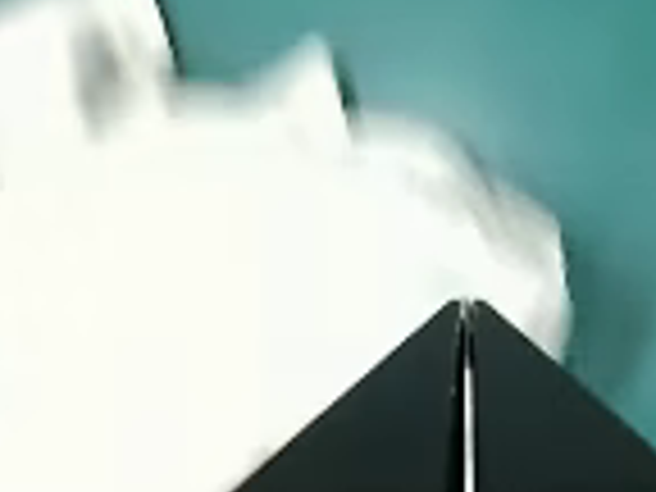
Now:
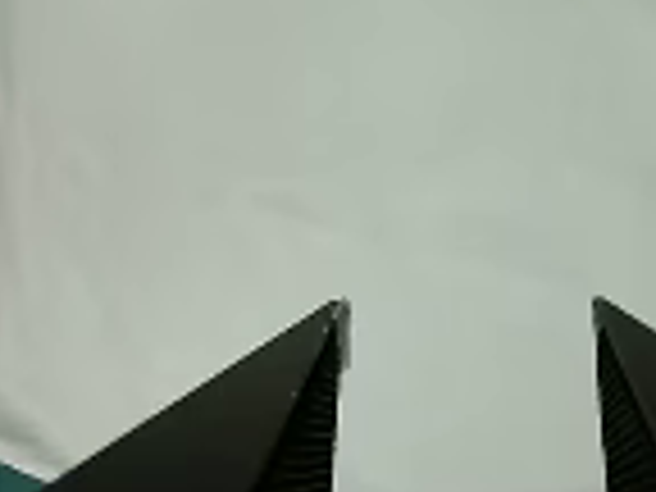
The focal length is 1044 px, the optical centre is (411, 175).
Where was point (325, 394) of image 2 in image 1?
on the gripper
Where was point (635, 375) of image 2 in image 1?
on the gripper
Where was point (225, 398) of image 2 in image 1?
on the gripper
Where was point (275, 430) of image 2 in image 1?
on the gripper
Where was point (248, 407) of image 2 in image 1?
on the gripper
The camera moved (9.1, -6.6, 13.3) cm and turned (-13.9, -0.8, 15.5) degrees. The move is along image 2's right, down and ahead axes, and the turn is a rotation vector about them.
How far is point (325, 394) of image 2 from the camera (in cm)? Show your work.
In image 1: it moves with the camera, so can't triangulate
Estimated depth ~ 14.9 cm
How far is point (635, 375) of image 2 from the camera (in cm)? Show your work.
In image 1: it moves with the camera, so can't triangulate
Estimated depth ~ 14.6 cm
